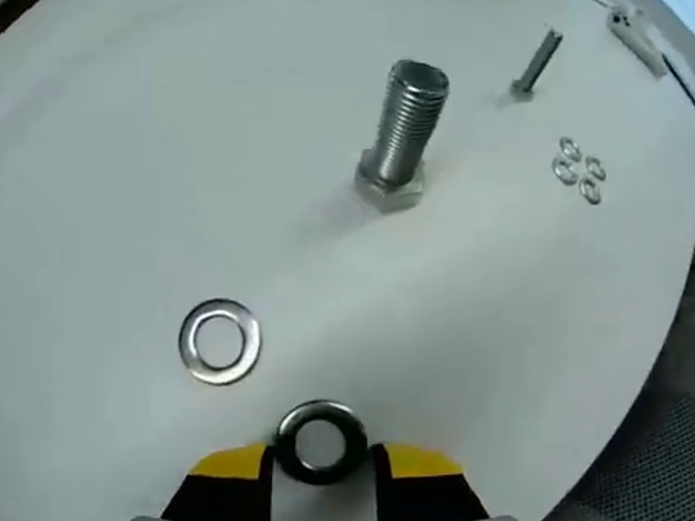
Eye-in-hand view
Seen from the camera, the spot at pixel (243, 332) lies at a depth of 127 millimetres.
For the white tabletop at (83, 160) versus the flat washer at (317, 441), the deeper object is the white tabletop.
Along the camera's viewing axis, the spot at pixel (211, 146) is 154 millimetres out.
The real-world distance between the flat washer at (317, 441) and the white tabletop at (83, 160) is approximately 210 millimetres.
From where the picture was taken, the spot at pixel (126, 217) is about 139 millimetres away.
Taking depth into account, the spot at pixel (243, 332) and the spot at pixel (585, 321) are 175 millimetres apart.
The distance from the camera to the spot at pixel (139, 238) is 136 millimetres.
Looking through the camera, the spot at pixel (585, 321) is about 142 millimetres away.
